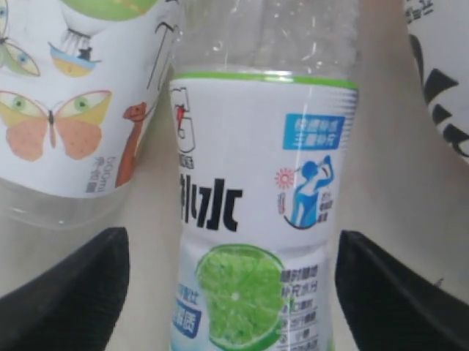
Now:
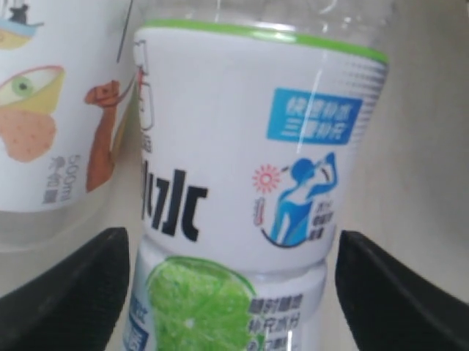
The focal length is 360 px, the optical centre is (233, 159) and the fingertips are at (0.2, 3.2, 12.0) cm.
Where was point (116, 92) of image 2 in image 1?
[143, 111]
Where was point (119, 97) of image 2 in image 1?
[145, 115]
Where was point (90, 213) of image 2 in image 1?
[114, 206]
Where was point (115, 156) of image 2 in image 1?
[136, 161]
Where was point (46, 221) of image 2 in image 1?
[84, 207]
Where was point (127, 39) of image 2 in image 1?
[155, 72]
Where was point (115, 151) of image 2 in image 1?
[137, 156]
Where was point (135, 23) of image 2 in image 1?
[162, 61]
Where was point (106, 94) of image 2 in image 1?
[137, 112]
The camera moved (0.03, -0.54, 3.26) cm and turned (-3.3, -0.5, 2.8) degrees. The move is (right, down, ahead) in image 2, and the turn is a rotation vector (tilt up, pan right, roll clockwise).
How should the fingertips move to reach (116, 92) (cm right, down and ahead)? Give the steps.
In image 1: (143, 111)
Lens distortion: small
With the camera's turn undone = (143, 111) rotated by (3.3, 0.5, -2.8) degrees = (143, 94)
Parallax in x = 143 - 116 = 27 px
Pixels from centre = 143 - 233 = -90 px
Depth = (focal length × move right - pixels from centre × move ahead) / parallax = (360 × 0.03 - (-90) × 3.26) / 27 = (10.8 - (-293.4)) / 27 = 304.2 / 27 = 11.3 cm
Right of the camera = (x - centre x) × depth / focal length = (116 - 233) × 11.3 / 360 = -3.7 cm
Down from the camera = (y - centre y) × depth / focal length = (92 - 159) × 11.3 / 360 = -2.1 cm
From the fingertips = (right, down, depth) - fingertips = (-3.7, -2.1, 11.3) - (0.2, 3.2, 12.0) = (-3.9, -5.3, -0.7) cm
Between the fingers? no
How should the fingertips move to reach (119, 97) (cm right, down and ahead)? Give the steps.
In image 1: (145, 115)
Lens distortion: small
With the camera's turn undone = (145, 115) rotated by (3.3, 0.5, -2.8) degrees = (145, 98)
Parallax in x = 145 - 119 = 26 px
Pixels from centre = 145 - 233 = -88 px
Depth = (focal length × move right - pixels from centre × move ahead) / parallax = (360 × 0.03 - (-88) × 3.26) / 26 = (10.8 - (-286.88)) / 26 = 297.68 / 26 = 11.4 cm
Right of the camera = (x - centre x) × depth / focal length = (119 - 233) × 11.4 / 360 = -3.6 cm
Down from the camera = (y - centre y) × depth / focal length = (97 - 159) × 11.4 / 360 = -2.0 cm
From the fingertips = (right, down, depth) - fingertips = (-3.6, -2.0, 11.4) - (0.2, 3.2, 12.0) = (-3.8, -5.2, -0.6) cm
Between the fingers? no
